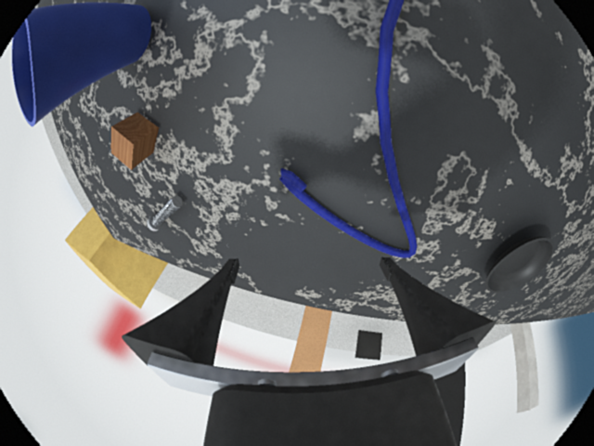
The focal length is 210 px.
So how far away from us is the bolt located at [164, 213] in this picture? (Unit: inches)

7.0 in, roughly.

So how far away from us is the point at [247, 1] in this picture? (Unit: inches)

2.5 in, roughly.

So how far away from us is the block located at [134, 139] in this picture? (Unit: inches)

4.3 in, roughly.

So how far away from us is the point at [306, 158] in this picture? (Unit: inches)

4.9 in, roughly.

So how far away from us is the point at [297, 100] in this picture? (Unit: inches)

3.9 in, roughly.

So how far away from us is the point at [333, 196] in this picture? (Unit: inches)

5.5 in, roughly.

